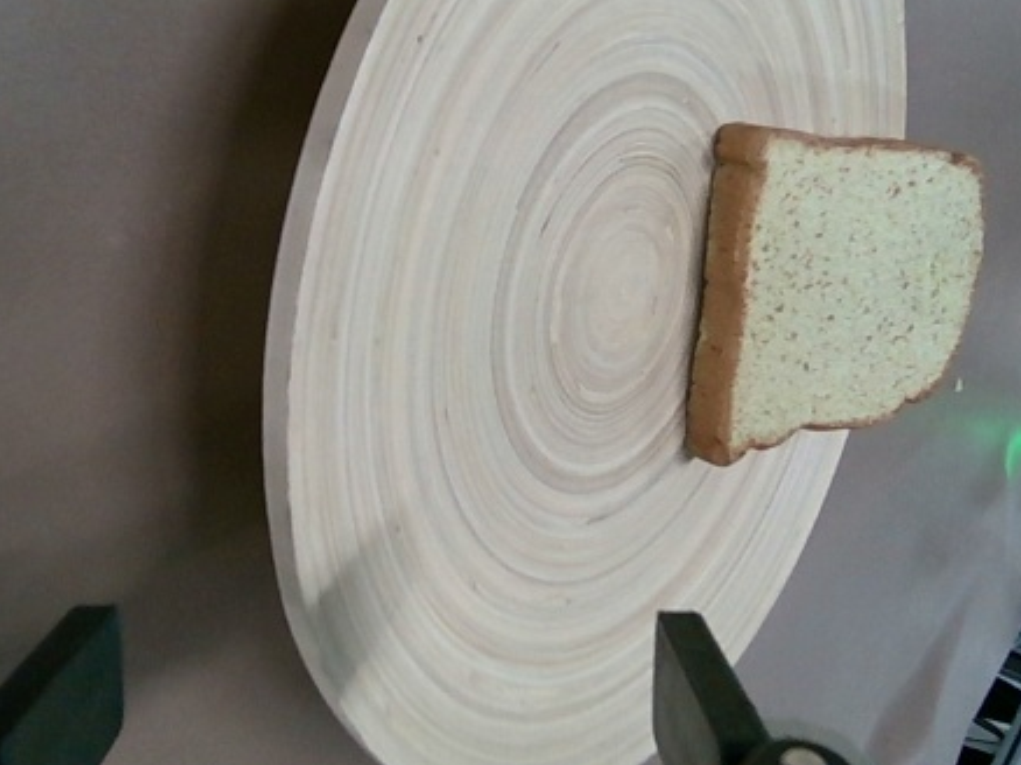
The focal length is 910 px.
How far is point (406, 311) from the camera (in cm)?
19.7
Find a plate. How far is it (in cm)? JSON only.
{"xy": [511, 325], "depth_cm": 24.1}
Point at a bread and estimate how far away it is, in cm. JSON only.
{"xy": [842, 290], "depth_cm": 32.3}
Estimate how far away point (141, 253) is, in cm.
17.4
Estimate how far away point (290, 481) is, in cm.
15.8
